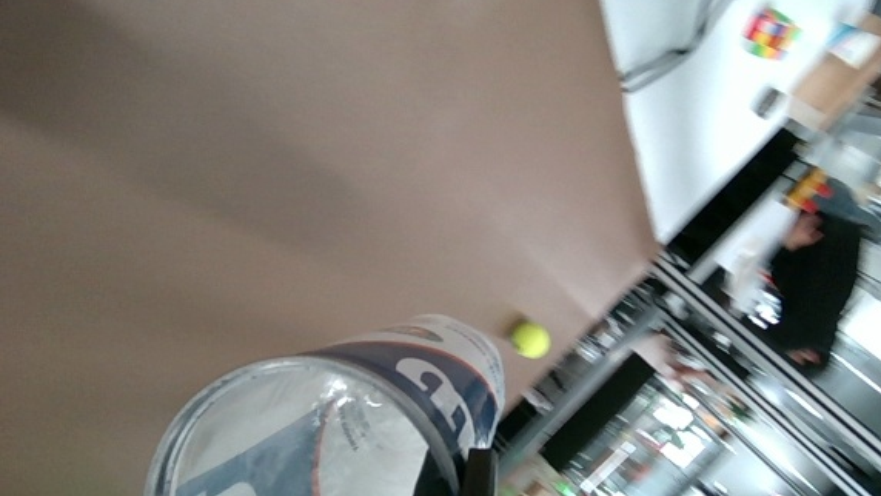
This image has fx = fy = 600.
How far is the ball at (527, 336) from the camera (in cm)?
120.0
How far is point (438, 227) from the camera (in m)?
0.737
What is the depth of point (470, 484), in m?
0.141
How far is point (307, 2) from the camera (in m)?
0.420
